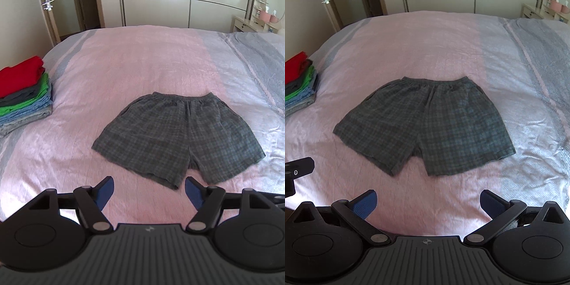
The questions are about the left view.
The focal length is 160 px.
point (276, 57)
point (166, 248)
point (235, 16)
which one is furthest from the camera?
point (235, 16)

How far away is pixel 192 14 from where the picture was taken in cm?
164.3

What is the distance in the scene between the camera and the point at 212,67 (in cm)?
72.4

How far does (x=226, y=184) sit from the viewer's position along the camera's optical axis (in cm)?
39.4

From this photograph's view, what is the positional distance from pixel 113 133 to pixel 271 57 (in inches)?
42.34

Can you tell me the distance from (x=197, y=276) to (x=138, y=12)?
242.5 centimetres

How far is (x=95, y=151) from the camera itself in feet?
1.565

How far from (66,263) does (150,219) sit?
1.148 ft

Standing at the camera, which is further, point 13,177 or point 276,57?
point 276,57

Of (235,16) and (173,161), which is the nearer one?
(173,161)

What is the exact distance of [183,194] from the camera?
38.6 centimetres

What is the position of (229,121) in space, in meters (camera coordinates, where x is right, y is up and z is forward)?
(0.306, 0.074, 0.512)

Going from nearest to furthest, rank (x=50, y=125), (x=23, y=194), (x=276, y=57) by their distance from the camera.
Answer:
1. (x=23, y=194)
2. (x=50, y=125)
3. (x=276, y=57)

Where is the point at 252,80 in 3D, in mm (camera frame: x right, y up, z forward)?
(581, 331, 670)

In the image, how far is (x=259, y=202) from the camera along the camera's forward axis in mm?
70

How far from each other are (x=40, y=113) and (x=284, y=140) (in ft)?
3.170

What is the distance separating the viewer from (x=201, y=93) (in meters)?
0.612

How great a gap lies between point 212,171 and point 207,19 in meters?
2.314

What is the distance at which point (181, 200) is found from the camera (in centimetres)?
37.8

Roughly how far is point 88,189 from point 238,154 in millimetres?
481

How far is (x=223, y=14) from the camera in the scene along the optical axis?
1537mm

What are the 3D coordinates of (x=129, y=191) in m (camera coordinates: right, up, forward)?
(-0.034, -0.122, 0.398)

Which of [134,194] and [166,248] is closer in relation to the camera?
[166,248]
